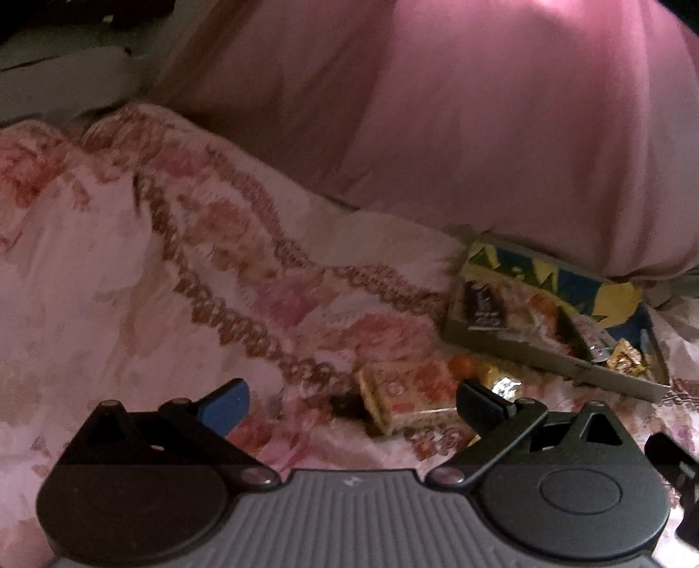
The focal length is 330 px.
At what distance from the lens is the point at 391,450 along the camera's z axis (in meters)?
0.26

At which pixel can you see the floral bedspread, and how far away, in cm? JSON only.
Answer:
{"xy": [153, 261], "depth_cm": 31.8}

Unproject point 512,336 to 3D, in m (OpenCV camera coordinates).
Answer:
(0.180, 0.038, 0.338)

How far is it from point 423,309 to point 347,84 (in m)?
0.55

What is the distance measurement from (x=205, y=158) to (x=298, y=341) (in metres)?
0.31

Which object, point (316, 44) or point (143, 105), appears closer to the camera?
point (143, 105)

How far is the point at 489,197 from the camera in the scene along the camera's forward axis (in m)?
0.62

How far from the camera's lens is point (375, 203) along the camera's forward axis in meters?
0.68

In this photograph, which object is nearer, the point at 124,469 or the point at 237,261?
the point at 124,469

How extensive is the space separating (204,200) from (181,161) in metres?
0.07

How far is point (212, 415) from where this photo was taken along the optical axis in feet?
0.33

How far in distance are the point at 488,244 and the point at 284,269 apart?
359 mm

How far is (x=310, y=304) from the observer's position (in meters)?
0.41

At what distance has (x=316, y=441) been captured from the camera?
259 mm

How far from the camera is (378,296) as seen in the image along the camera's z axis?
412mm

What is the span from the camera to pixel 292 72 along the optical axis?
0.61 meters

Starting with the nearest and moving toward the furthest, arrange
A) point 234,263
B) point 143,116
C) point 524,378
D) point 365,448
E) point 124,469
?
point 124,469 < point 365,448 < point 524,378 < point 234,263 < point 143,116

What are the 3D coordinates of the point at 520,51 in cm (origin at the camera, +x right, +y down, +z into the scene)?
(34.1, -51.5, 44.8)
